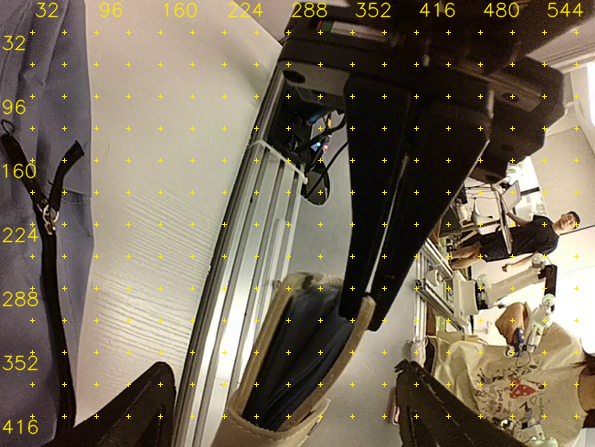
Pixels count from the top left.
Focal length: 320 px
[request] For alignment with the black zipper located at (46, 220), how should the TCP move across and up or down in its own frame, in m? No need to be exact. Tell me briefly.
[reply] Shift 0.14 meters to the left and 0.02 meters up.
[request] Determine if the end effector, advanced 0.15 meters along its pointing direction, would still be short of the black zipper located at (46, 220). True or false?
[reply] false
